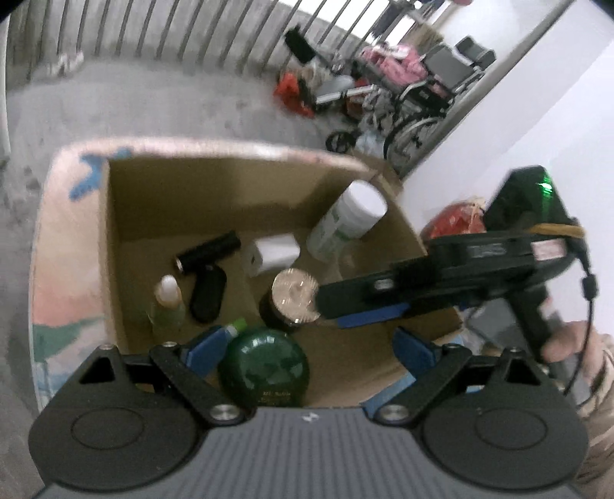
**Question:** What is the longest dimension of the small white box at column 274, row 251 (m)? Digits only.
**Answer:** 0.07

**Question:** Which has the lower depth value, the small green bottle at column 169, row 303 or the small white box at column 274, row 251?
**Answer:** small green bottle

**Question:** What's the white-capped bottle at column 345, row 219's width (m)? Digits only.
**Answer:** 0.05

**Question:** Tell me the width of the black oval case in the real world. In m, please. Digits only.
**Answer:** 0.03

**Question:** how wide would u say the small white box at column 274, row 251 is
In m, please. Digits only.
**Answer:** 0.04

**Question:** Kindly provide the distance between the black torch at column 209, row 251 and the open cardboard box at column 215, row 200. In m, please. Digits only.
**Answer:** 0.06

